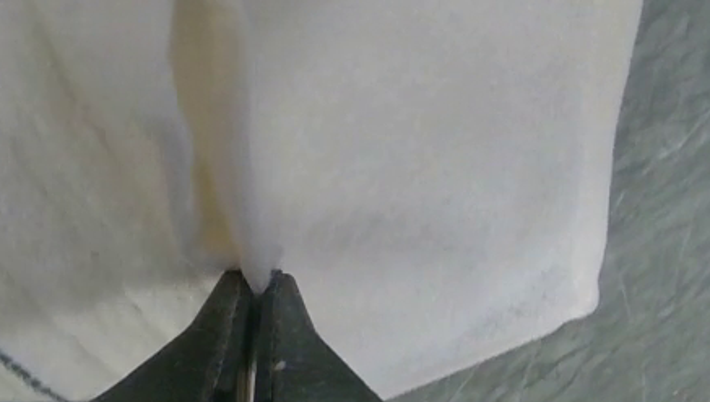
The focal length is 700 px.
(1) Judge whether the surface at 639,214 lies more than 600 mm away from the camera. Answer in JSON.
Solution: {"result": false}
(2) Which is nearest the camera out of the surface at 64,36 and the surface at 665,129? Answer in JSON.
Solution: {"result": "surface at 64,36"}
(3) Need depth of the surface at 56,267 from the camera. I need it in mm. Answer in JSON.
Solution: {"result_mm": 164}
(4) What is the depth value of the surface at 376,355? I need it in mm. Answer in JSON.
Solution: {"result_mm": 236}
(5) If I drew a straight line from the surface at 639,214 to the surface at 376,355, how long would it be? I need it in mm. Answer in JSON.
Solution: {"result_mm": 118}
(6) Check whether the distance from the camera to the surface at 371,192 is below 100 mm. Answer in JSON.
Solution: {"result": false}
